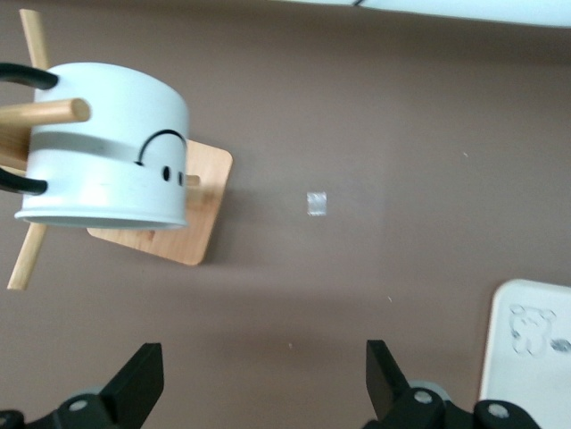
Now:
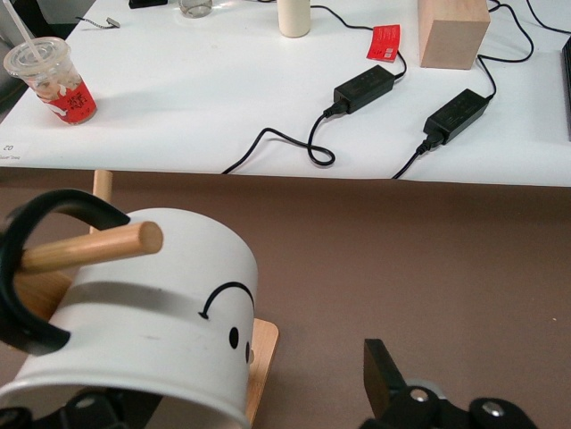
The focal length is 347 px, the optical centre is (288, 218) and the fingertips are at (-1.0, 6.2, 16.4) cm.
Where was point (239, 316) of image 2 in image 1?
[171, 156]
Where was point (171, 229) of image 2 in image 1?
[104, 87]
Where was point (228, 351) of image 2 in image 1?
[163, 184]
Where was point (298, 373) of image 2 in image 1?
[249, 190]
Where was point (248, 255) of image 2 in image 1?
[177, 102]
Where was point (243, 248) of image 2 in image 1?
[171, 97]
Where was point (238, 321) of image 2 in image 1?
[171, 160]
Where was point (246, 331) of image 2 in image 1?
[179, 166]
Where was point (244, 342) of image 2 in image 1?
[177, 175]
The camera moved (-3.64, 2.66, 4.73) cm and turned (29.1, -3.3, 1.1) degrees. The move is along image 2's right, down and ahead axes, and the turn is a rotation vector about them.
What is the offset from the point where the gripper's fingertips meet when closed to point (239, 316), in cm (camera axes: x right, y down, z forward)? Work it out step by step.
Same point in image 1: (171, 156)
Lens distortion: small
Corrected for the turn = (171, 156) rotated by (-29.1, 3.3, -1.1) degrees = (189, 339)
Disparity in x = 189 - 239 = -50 px
Pixels from centre = 189 - 288 = -99 px
Depth = (focal length * move right - pixels from centre * move ahead) / disparity = (347 * (-3.64) - (-99) * 4.73) / (-50) = (-1263.08 - (-468.27)) / (-50) = -794.81 / (-50) = 15.9 cm
Right of the camera = (x - centre x) * depth / focal length = (239 - 288) * 15.9 / 347 = -2.2 cm
Down from the camera = (y - centre y) * depth / focal length = (316 - 218) * 15.9 / 347 = 4.5 cm
From the fingertips = (right, down, depth) - fingertips = (-2.2, 4.5, 15.9) - (-1.0, 6.2, 16.4) = (-1.2, -1.7, -0.5) cm
Between the fingers? maybe
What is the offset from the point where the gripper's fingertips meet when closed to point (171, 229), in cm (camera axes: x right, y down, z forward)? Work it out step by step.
Same point in image 1: (104, 87)
Lens distortion: small
Corrected for the turn = (104, 87) rotated by (-29.1, 3.3, -1.1) degrees = (137, 273)
Disparity in y = 273 - 229 = 44 px
Pixels from centre = 273 - 218 = 55 px
Depth = (focal length * move down - pixels from centre * move ahead) / disparity = (347 * 2.66 - 55 * 4.73) / 44 = (923.02 - 260.15) / 44 = 662.87 / 44 = 15.1 cm
Right of the camera = (x - centre x) * depth / focal length = (171 - 288) * 15.1 / 347 = -5.1 cm
Down from the camera = (y - centre y) * depth / focal length = (229 - 218) * 15.1 / 347 = 0.5 cm
From the fingertips = (right, down, depth) - fingertips = (-5.1, 0.5, 15.1) - (-1.0, 6.2, 16.4) = (-4.1, -5.7, -1.3) cm
Between the fingers? no
